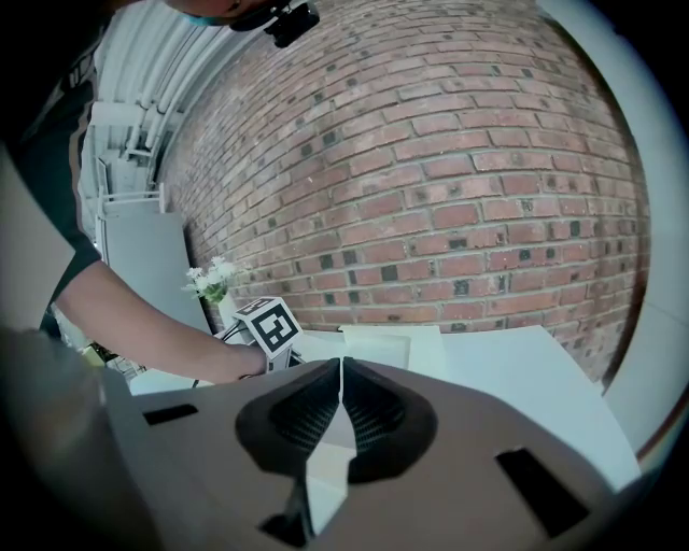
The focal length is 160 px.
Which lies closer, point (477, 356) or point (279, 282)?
point (477, 356)

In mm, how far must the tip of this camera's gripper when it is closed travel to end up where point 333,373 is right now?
15

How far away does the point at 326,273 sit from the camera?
491mm

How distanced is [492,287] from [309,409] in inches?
17.91

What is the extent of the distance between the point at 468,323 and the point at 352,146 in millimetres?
558

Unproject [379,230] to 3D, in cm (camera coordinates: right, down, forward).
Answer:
(8.9, -11.9, 39.9)

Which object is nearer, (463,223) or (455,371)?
(455,371)

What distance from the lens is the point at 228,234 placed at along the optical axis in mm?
648

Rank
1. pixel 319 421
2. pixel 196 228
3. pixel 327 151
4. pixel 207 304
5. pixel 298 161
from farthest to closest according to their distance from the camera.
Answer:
1. pixel 207 304
2. pixel 196 228
3. pixel 298 161
4. pixel 327 151
5. pixel 319 421

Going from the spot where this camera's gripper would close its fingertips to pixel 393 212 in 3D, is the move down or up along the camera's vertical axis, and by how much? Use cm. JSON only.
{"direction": "up", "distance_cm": 21.3}

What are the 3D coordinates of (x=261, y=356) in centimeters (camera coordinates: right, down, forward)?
(-10.7, 10.1, 18.3)

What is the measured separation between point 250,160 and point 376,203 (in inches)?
21.09

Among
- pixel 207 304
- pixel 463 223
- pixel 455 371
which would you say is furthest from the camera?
pixel 207 304

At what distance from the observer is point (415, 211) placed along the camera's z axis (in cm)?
35.4

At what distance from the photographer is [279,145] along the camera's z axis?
0.44 m

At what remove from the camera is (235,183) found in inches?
22.08

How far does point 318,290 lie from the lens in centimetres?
51.9

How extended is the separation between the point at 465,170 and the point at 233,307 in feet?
2.64

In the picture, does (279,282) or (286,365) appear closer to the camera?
(286,365)

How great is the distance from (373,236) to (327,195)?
0.17 meters

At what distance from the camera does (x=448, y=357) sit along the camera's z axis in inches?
12.01

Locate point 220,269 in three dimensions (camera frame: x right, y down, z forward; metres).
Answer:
(-0.421, -0.027, 0.472)

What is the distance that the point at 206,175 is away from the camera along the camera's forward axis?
2.109 feet

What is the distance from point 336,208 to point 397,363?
1.370ft

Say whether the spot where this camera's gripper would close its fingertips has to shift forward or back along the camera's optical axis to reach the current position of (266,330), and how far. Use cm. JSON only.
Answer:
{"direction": "forward", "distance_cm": 8.5}

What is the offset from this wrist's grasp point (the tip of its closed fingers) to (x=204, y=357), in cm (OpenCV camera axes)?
(-16.9, 4.8, 4.7)

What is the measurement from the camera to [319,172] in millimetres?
418
